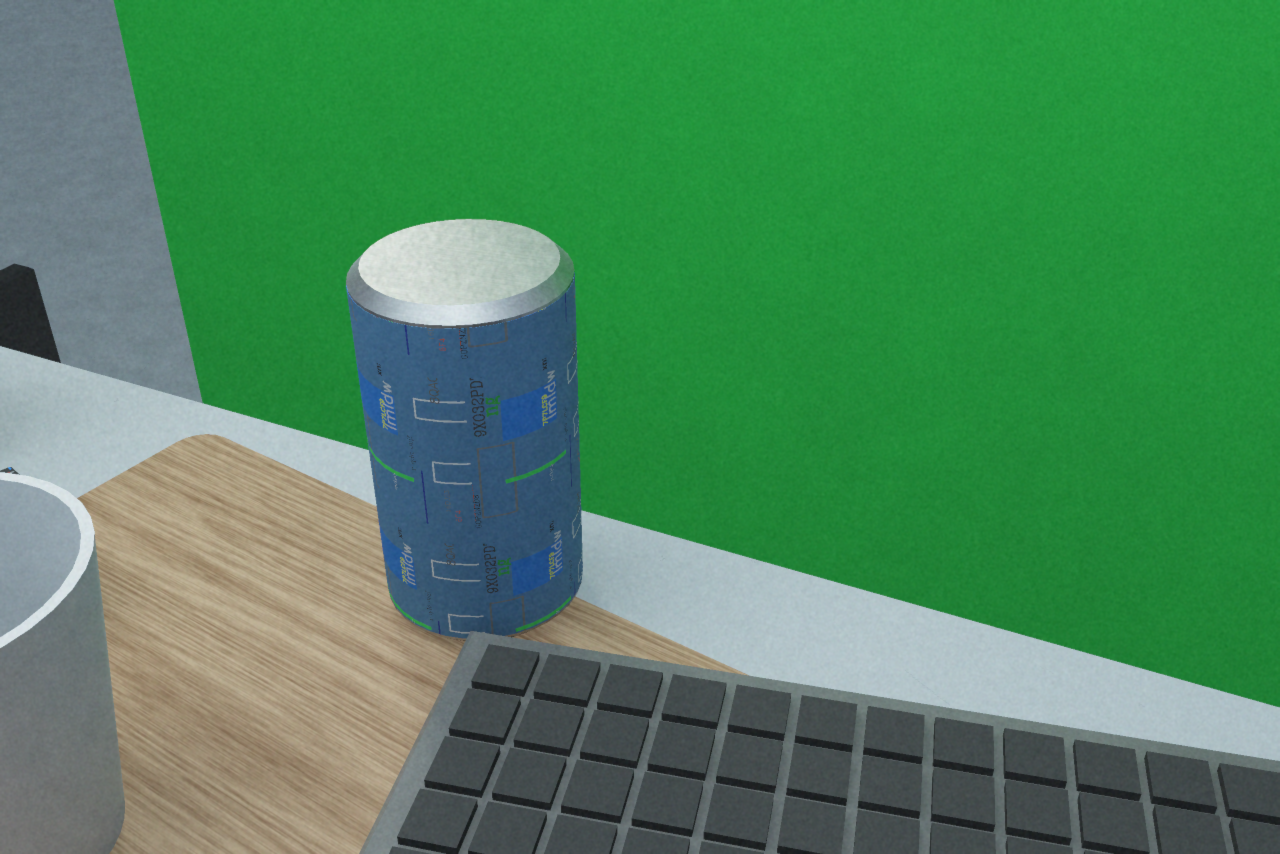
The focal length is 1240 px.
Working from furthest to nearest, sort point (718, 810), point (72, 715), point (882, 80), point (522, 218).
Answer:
point (522, 218) → point (882, 80) → point (718, 810) → point (72, 715)

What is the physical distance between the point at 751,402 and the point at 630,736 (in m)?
0.426

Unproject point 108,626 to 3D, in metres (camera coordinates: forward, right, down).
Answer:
(0.407, -0.174, 0.065)

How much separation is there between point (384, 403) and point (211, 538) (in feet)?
0.425

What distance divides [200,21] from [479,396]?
0.555 metres

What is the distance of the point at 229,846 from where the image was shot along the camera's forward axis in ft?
1.095

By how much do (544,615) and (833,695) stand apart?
9.7 centimetres

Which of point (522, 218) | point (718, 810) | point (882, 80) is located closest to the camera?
point (718, 810)

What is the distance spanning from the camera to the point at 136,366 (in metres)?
2.344

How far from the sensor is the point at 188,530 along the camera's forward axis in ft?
1.476

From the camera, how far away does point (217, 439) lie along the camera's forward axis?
0.500 m

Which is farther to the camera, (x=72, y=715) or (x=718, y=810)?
(x=718, y=810)

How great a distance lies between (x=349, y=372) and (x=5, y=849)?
609 millimetres

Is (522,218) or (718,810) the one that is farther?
(522,218)

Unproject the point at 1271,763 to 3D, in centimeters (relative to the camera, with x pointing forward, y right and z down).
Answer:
(34.1, 17.4, 9.3)

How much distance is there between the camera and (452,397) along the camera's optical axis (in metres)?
0.346

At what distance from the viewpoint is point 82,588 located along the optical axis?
28.8 cm

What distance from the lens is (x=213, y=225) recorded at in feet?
2.857

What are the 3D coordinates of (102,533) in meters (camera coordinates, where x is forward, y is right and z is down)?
(0.448, -0.194, 0.039)

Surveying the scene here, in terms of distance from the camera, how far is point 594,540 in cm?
44.9

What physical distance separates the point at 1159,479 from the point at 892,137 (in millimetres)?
234

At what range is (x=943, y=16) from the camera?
1.946 ft
